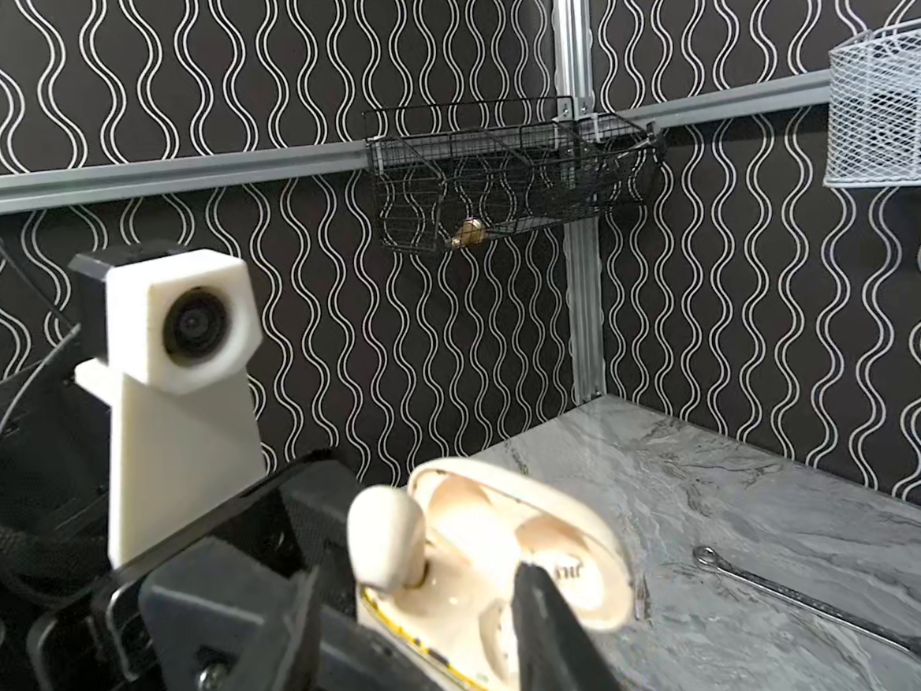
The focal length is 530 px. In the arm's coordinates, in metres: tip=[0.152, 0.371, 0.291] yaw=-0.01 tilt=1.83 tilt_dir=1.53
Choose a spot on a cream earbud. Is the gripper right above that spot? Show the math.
Cream earbud: pixel (384, 524)
Where the gripper would land: (421, 678)
Gap right in the picture ≈ -0.004 m
Gap up in the picture ≈ 0.009 m
Picture right, in the arm's axes = (cos(yaw), sin(yaw)) = (cos(-0.01), sin(-0.01)) = (1.000, -0.010)
Picture up, in the arm's axes = (-sin(yaw), cos(yaw)) = (0.010, 1.000)
Move = gap right × picture right + gap up × picture up = -0.004 × (1.000, -0.010) + 0.009 × (0.010, 1.000) = (-0.004, 0.009) m
Goal = tip + move = (0.152, 0.371) + (-0.004, 0.009) = (0.148, 0.380) m
Distance to move = √((-0.004)² + 0.009²) = 0.010 m
Lined up (within 0.02 m)? 0.010 < 0.02, so yes
